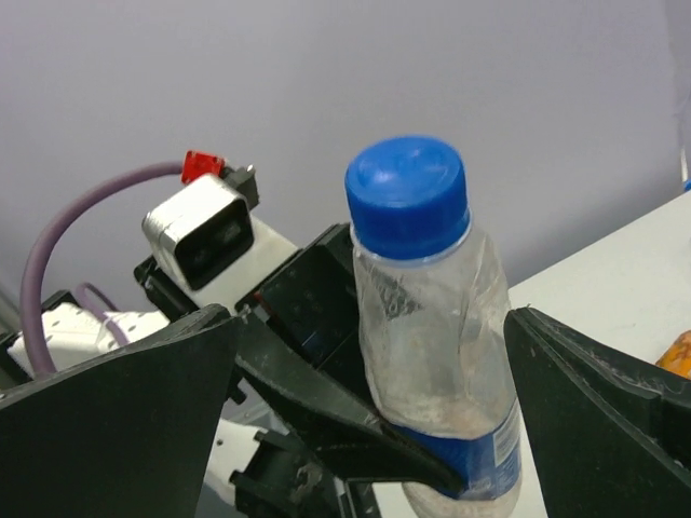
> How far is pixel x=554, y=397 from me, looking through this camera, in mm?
Maybe 107 millimetres.
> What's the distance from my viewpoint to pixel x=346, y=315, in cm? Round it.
25 centimetres, roughly.
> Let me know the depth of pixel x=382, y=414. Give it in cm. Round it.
I'd estimate 18 centimetres.
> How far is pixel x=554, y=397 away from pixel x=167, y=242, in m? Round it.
My estimate is 0.16 metres.
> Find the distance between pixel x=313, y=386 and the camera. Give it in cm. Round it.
It's roughly 21 centimetres from the lens.
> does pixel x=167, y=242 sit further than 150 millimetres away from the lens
yes
